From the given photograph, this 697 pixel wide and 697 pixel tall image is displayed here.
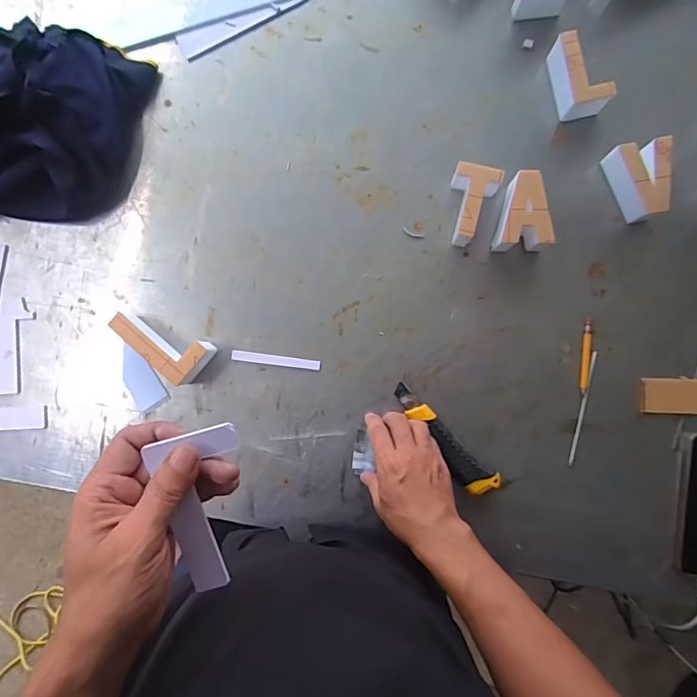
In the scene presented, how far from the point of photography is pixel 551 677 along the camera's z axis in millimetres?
366

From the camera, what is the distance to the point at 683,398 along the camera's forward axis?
1.803 feet

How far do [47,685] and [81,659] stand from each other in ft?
0.07

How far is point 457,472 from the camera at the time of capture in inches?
21.31

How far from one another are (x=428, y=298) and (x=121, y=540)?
41.8 centimetres

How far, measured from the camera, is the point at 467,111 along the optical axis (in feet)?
1.90

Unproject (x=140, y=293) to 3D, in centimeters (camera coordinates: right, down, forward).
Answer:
(-26.2, -6.9, 58.5)

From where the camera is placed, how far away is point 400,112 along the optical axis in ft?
1.90

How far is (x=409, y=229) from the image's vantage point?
1.890ft

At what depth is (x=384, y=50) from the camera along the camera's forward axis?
1.914 ft

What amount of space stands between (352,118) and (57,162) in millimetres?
349

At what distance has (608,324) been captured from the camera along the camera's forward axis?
1.837 feet

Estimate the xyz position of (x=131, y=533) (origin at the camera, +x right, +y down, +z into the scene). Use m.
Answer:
(-0.121, 0.103, 0.258)

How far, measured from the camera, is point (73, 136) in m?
0.54

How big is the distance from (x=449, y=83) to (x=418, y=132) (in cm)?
7.4

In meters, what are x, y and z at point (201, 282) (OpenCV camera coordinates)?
(-0.185, -0.083, 0.583)

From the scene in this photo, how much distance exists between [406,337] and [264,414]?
0.20 meters

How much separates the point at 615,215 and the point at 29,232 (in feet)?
2.41
